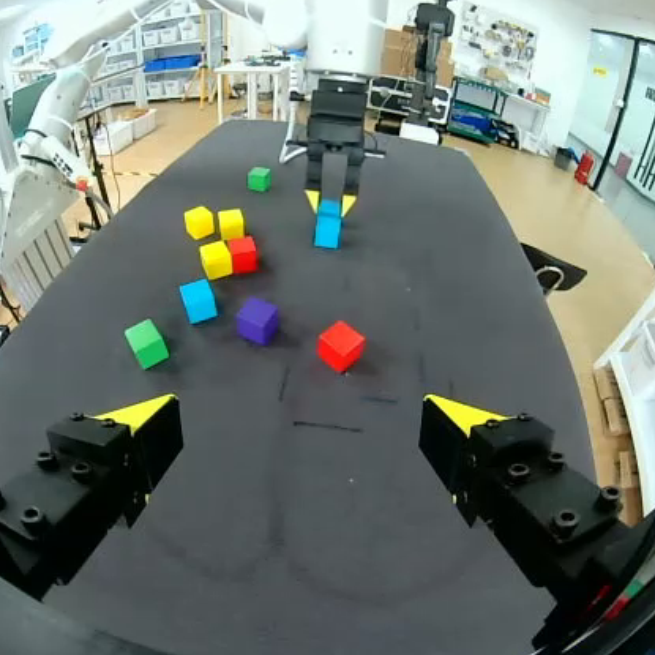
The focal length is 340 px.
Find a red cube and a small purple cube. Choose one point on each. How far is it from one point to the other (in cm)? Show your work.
Red cube: pixel (340, 346), depth ≈ 29.0 cm
Small purple cube: pixel (259, 318), depth ≈ 30.4 cm
Difference in the image plane ≈ 7.7 cm
Depth difference = 30.4 - 29.0 = 1.4 cm
Distance = sqrt(difference in the image plane^2 + depth difference^2) = sqrt(7.7^2 + 1.4^2) = 7.8 cm
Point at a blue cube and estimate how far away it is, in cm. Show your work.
Position in the image: (199, 299)
Opposite edges: (193, 283), (205, 319)
Span in pixels = sqrt((205 - 193)^2 + (319 - 283)^2) = 38 px
Real span ≈ 3.8 cm
Distance from the camera = focal length * real span / span in pixels = 340 * 3.8 / 38 = 34.0 cm
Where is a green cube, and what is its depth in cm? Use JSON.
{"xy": [142, 335], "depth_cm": 27.5}
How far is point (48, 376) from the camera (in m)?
0.256
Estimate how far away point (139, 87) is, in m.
3.619
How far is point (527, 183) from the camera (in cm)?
272.3
